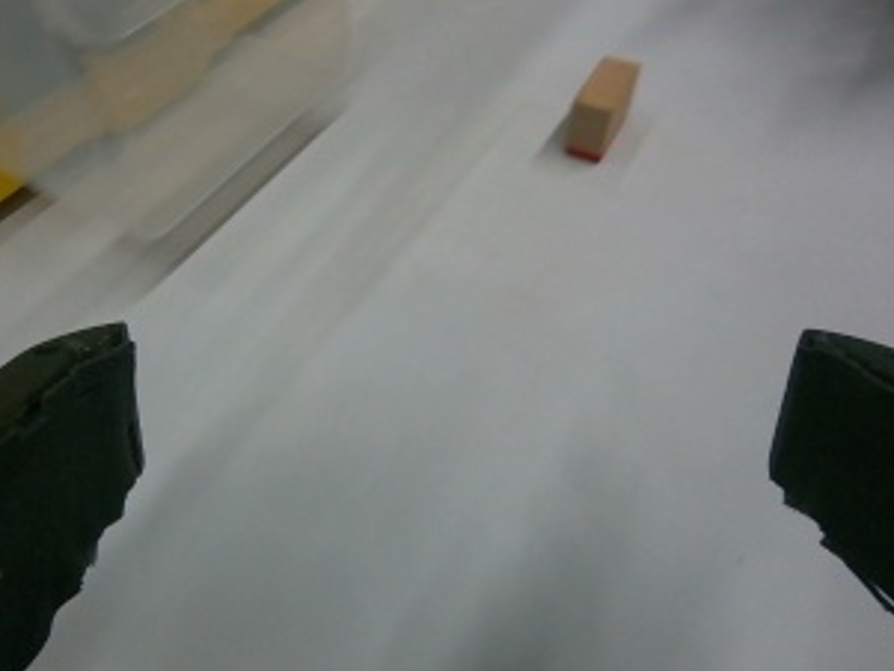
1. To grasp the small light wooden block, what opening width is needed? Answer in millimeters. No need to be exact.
20 mm.
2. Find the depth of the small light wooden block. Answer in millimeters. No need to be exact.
234 mm.
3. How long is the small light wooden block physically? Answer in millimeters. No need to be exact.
41 mm.
